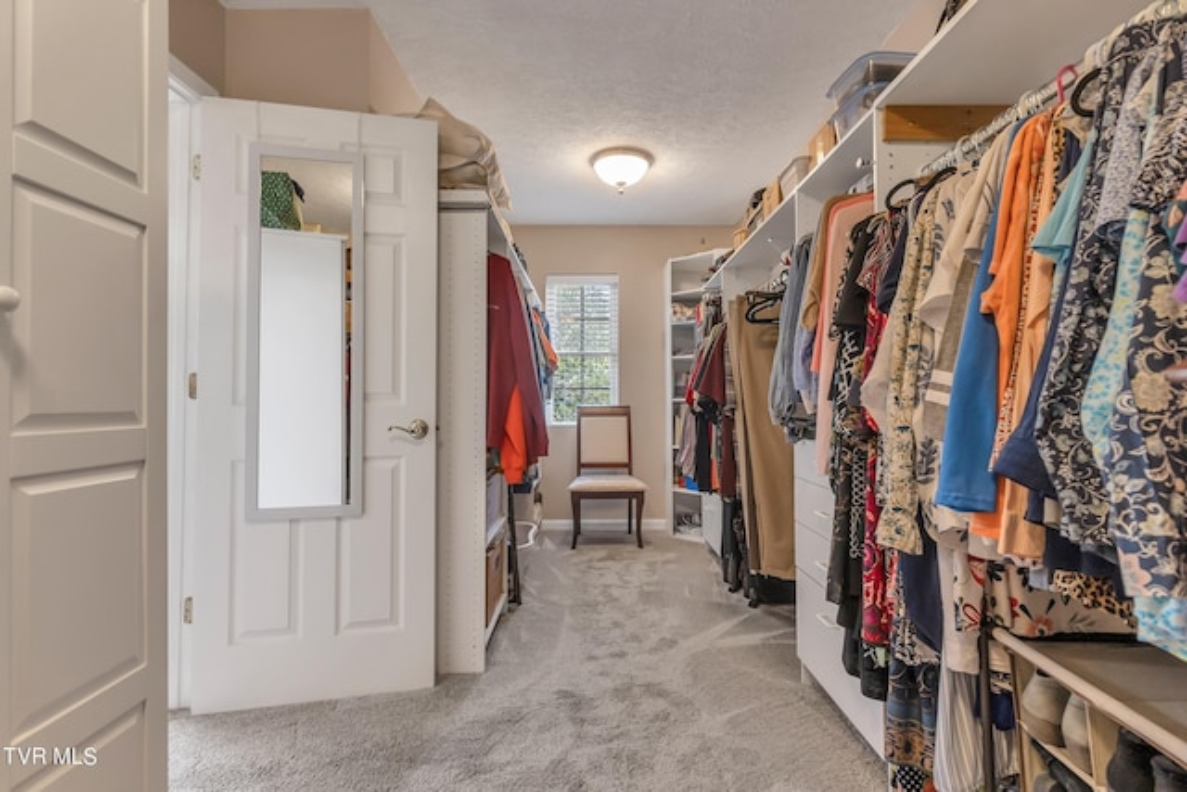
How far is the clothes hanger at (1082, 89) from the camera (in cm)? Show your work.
Edges: (1095, 66), (1087, 118)
Actual size ≈ 7.6 cm
Size in the image = sqrt((1095 - 1087)^2 + (118 - 66)^2) = 53 px
Focal length ≈ 550 px
Depth = focal length * actual size / size in the image = 550 * 7.6 / 53 = 78.9 cm
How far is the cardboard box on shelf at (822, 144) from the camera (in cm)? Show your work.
Edges: (827, 120), (813, 167)
Actual size ≈ 17.1 cm
Size in the image = sqrt((827 - 813)^2 + (167 - 120)^2) = 49 px
Depth = focal length * actual size / size in the image = 550 * 17.1 / 49 = 191.9 cm
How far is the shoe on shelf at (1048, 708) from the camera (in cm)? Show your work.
Edges: (1043, 674), (1043, 743)
Actual size ≈ 12.2 cm
Size in the image = 743 - 674 = 69 px
Depth = focal length * actual size / size in the image = 550 * 12.2 / 69 = 97.2 cm
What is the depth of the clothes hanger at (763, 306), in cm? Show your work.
Edges: (746, 308), (781, 308)
Actual size ≈ 13.8 cm
Size in the image = 781 - 746 = 35 px
Depth = focal length * actual size / size in the image = 550 * 13.8 / 35 = 216.9 cm
